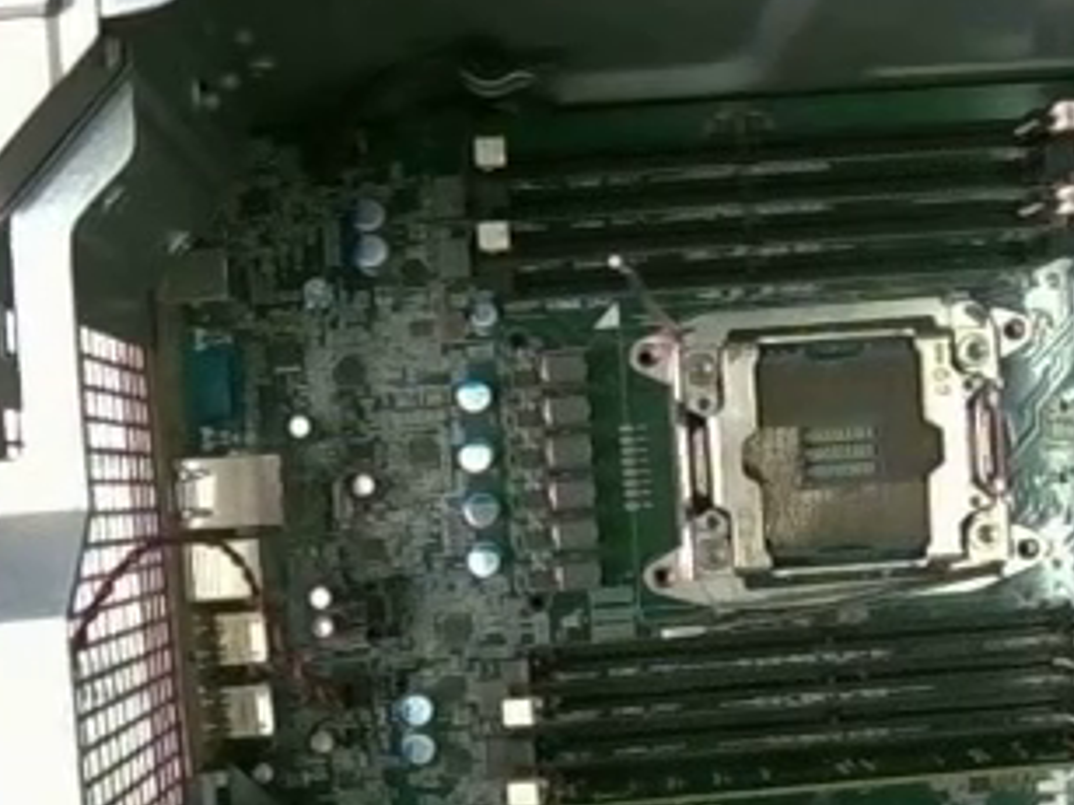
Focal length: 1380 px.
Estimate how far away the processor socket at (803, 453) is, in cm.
35.0
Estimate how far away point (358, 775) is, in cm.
35.2
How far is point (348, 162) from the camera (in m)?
0.346
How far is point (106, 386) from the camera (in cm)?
27.8
